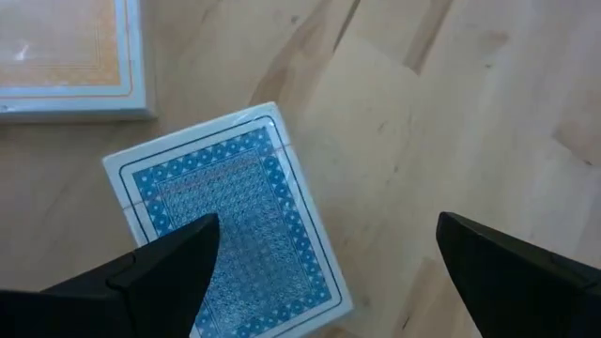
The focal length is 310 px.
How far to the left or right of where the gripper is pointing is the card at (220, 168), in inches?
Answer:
left 1.6
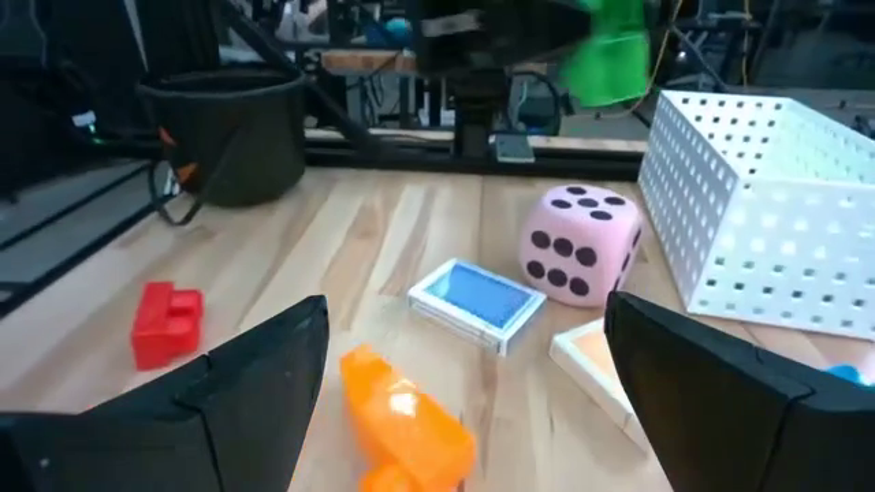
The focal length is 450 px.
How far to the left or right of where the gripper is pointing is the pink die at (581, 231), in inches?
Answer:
right 3.9
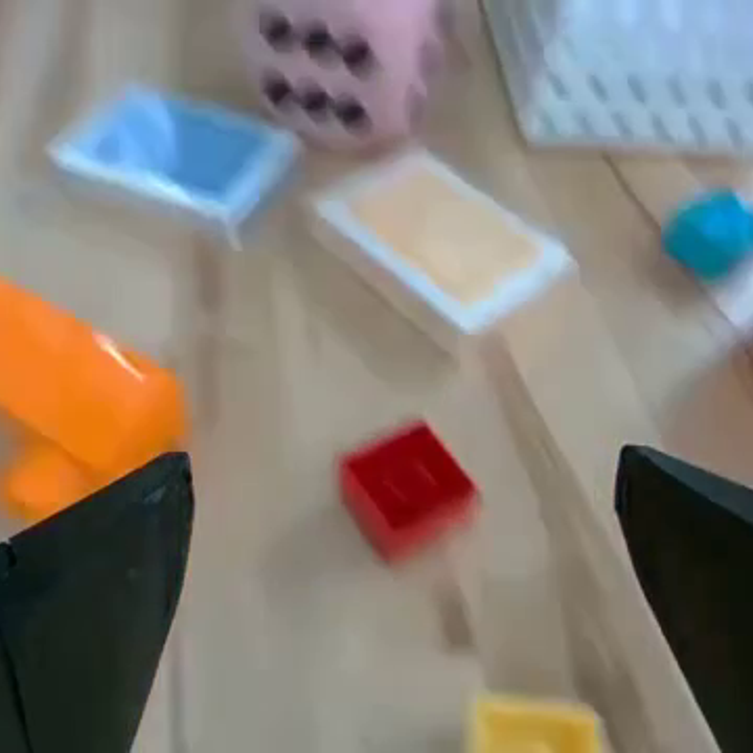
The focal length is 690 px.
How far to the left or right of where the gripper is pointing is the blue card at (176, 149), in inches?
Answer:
left 3.5
